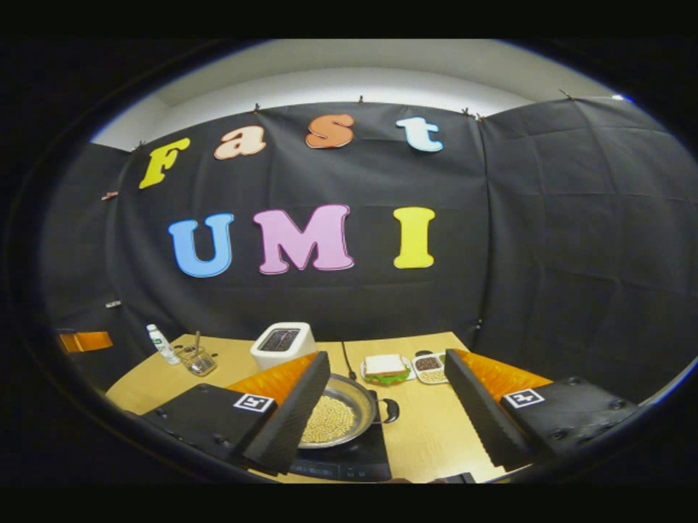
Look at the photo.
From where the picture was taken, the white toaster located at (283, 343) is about 50.5 cm away.
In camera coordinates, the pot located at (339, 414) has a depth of 32.6 cm.
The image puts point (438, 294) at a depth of 81.1 cm.
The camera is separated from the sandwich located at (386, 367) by 46.7 cm.
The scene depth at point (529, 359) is 57.2 cm.
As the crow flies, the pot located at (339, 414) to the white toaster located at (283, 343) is 25.1 cm.
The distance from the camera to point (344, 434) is 26.0 cm.
